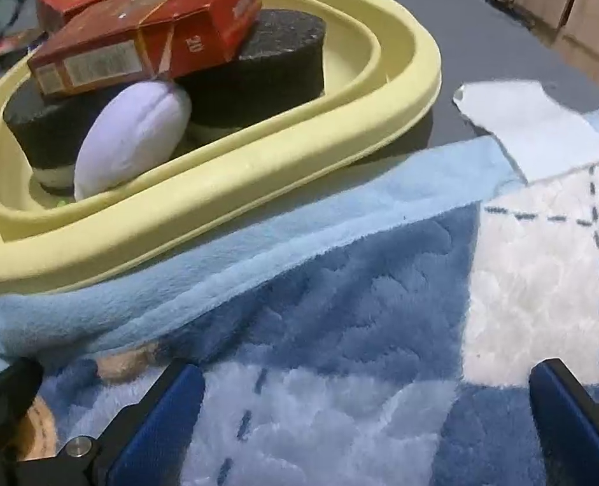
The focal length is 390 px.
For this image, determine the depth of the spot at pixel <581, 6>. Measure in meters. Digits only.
1.086
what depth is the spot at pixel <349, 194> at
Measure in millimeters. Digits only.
124
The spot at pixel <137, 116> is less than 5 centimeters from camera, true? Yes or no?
No.
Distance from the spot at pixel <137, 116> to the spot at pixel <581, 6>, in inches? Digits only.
70.0
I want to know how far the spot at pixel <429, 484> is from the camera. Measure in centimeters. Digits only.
7.3
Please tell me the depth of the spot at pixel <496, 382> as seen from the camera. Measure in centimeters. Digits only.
8.4
